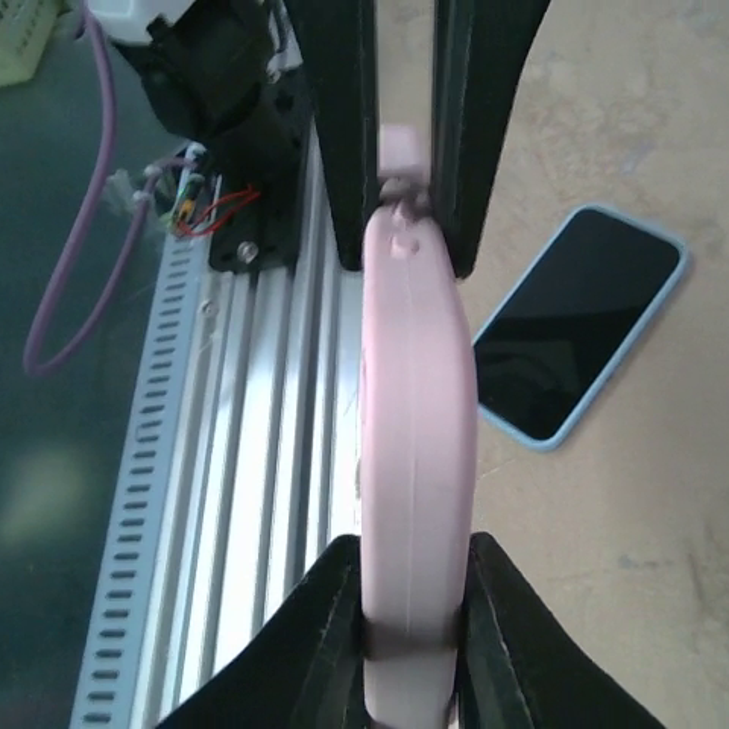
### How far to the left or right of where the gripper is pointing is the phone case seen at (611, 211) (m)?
Right 0.119 m.

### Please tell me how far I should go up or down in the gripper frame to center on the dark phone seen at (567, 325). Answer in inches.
Down 2.4 in.

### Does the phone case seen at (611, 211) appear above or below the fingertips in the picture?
Above.

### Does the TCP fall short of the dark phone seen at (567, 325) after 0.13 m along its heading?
Yep.

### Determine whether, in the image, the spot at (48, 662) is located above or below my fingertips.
Below.

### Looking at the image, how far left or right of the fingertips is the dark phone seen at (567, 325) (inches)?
Right 3.4 in.

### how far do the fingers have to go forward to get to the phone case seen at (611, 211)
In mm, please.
298 mm.

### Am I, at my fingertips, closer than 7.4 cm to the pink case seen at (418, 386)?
Yep.

